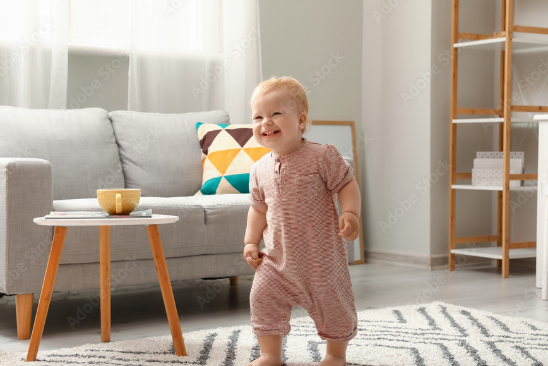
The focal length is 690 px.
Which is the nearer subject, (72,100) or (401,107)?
(72,100)

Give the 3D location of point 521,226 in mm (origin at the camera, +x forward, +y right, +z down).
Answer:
(4010, 1434, 252)

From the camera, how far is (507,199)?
355cm

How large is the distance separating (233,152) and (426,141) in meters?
1.35

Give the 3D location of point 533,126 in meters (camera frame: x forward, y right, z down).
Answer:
(3.91, 1.46, -0.32)

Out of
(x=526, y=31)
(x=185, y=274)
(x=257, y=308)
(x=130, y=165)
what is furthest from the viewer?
(x=526, y=31)

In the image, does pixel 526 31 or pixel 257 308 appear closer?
pixel 257 308

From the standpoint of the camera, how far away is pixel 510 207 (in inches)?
159

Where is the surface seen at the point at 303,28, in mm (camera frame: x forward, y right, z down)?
(4085, 177, -914)

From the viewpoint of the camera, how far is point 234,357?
6.05 ft

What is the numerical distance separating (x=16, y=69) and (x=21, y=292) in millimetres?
1315

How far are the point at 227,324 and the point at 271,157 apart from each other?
2.74 ft

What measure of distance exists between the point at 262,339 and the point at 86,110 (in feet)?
5.35

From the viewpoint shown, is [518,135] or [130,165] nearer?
[130,165]

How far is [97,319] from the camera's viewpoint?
246 centimetres

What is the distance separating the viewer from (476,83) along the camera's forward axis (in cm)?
402

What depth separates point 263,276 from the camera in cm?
170

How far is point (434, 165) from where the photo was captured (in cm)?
384

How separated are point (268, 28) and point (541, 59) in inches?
60.4

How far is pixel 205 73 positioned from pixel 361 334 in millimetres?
1923

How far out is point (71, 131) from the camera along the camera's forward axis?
9.21 ft

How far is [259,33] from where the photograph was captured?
12.3 ft

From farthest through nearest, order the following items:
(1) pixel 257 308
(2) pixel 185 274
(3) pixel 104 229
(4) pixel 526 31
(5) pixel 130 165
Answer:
(4) pixel 526 31 → (5) pixel 130 165 → (2) pixel 185 274 → (3) pixel 104 229 → (1) pixel 257 308
